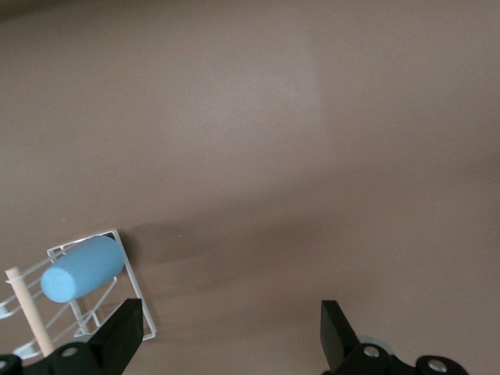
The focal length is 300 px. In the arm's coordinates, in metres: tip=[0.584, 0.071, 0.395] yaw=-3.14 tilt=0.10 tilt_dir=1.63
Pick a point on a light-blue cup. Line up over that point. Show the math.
Light-blue cup: pixel (94, 261)
Going straight down, the gripper lands at: (245, 184)
Gap right in the picture ≈ -0.238 m
Gap up in the picture ≈ -0.102 m
Picture right, in the arm's axes = (cos(yaw), sin(yaw)) = (cos(-3.14), sin(-3.14)) = (-1.000, -0.002)
Picture up, in the arm's axes = (-sin(yaw), cos(yaw)) = (0.002, -1.000)
Move = gap right × picture right + gap up × picture up = -0.238 × (-1.000, -0.002) + (-0.102) × (0.002, -1.000) = (0.238, 0.102) m
New position = tip + move = (0.584, 0.071) + (0.238, 0.102) = (0.822, 0.173) m
Length of the move = √(0.238² + 0.102²) = 0.259 m
Lined up before moving (within 0.02 m)? 0.259 ≥ 0.02, so no
